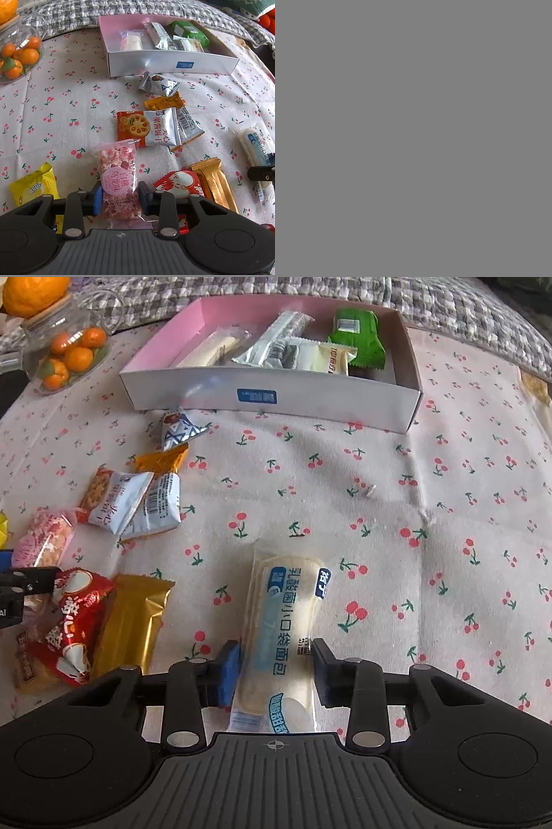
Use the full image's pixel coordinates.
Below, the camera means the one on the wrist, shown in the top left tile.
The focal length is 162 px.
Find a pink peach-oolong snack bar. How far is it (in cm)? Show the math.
Pixel: (119, 178)
Endpoints: (115, 143), (121, 219)
Span in the image = √((121 − 115)² + (219 − 143)²) = 76 px
Actual span ≈ 7.1 cm
Depth = focal length × actual span / span in the image = 162 × 7.1 / 76 = 15.1 cm
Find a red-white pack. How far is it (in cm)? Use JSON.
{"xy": [178, 182], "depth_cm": 13.9}
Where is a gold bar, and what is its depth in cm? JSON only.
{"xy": [213, 182], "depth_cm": 14.8}
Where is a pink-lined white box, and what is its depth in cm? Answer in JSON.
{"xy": [172, 63], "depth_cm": 22.0}
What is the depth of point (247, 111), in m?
0.206
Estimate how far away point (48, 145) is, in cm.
19.2
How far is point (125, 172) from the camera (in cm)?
14.1
